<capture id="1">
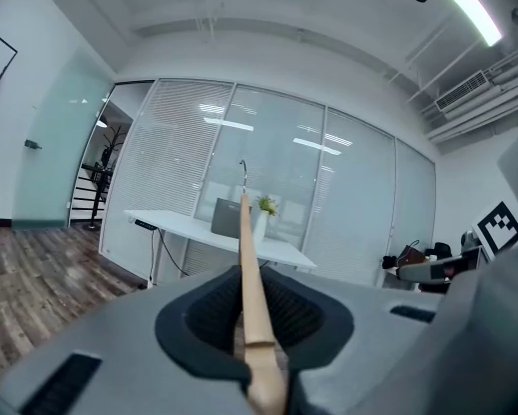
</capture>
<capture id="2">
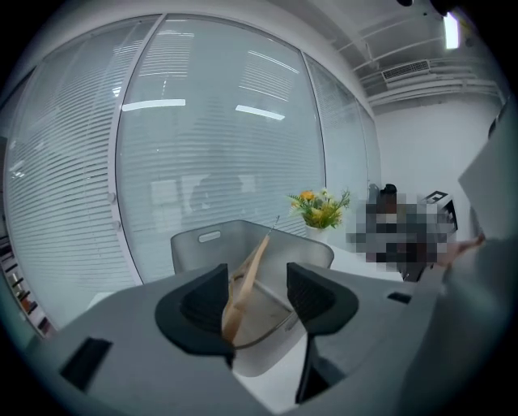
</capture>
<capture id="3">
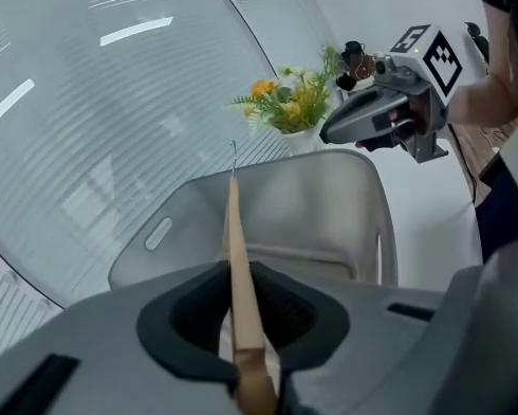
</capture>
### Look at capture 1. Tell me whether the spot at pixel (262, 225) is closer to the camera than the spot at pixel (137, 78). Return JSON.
{"result": true}

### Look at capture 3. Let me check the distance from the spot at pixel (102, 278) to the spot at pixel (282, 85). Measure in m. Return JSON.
{"result_m": 0.56}

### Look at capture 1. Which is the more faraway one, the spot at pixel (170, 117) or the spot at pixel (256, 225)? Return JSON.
{"result": "spot at pixel (170, 117)"}

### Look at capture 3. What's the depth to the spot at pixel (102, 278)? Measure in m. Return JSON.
{"result_m": 0.26}

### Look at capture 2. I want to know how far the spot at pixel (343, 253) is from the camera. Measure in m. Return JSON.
{"result_m": 0.54}

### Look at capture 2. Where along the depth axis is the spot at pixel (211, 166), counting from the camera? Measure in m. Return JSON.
{"result_m": 0.44}

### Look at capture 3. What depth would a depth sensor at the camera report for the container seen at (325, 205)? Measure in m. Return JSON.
{"result_m": 0.22}

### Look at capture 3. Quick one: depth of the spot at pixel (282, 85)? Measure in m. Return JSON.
{"result_m": 0.22}

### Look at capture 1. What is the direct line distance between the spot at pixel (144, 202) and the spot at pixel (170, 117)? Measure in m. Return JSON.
{"result_m": 1.00}

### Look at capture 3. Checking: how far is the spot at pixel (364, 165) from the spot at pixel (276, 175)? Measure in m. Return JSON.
{"result_m": 0.12}

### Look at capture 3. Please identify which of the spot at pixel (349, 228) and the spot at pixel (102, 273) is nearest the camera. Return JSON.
{"result": "spot at pixel (349, 228)"}

